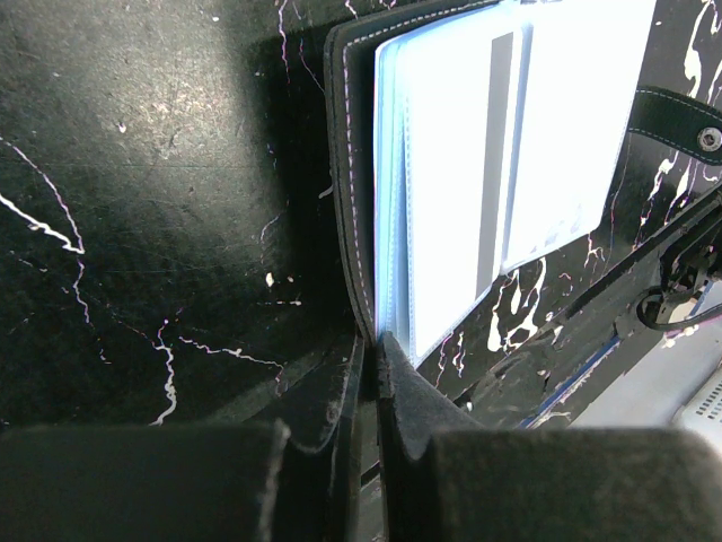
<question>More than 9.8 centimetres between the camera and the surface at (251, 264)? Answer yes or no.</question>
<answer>yes</answer>
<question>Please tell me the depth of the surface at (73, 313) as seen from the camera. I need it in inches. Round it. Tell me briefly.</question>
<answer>The distance between the lens and the surface at (73, 313) is 4 inches.</answer>
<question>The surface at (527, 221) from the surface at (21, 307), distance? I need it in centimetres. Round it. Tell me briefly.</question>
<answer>As the crow flies, the surface at (527, 221) to the surface at (21, 307) is 15 centimetres.</answer>
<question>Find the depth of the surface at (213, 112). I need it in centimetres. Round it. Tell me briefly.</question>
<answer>The camera sees the surface at (213, 112) at a depth of 11 centimetres.</answer>
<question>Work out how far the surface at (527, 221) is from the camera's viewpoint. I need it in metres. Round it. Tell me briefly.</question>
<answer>From the viewpoint of this photo, the surface at (527, 221) is 0.17 metres away.</answer>
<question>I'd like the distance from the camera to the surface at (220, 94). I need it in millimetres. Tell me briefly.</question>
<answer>In camera coordinates, the surface at (220, 94) has a depth of 105 millimetres.</answer>
